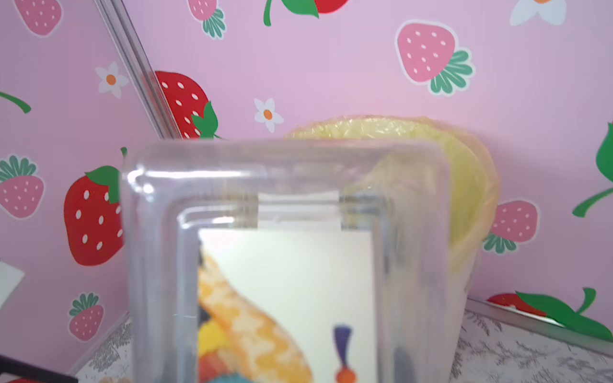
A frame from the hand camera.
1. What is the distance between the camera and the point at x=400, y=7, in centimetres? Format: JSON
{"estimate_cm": 37.1}
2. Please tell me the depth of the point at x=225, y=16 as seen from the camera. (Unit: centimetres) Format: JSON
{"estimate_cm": 49.4}
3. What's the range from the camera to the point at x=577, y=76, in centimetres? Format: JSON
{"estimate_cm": 32.9}
